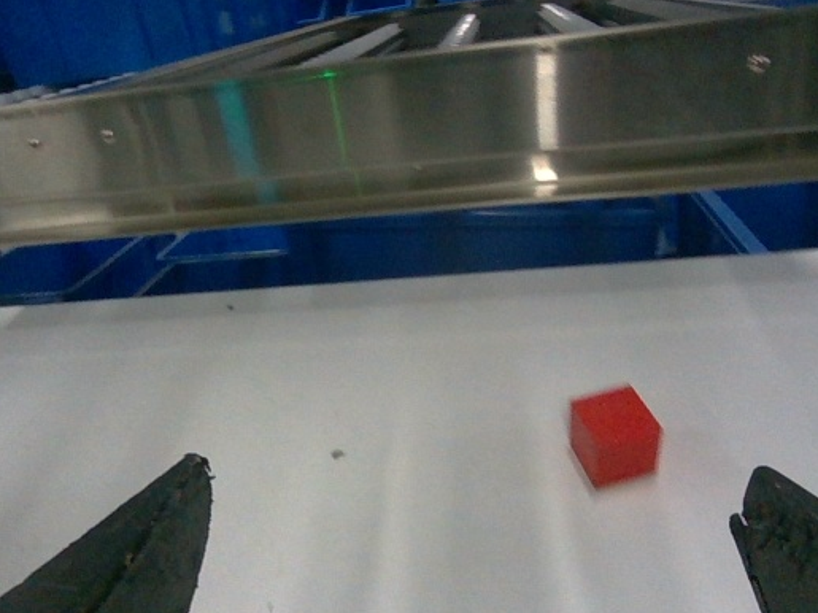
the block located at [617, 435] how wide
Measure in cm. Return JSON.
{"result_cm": 4.9}
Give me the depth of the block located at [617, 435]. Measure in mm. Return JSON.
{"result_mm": 319}
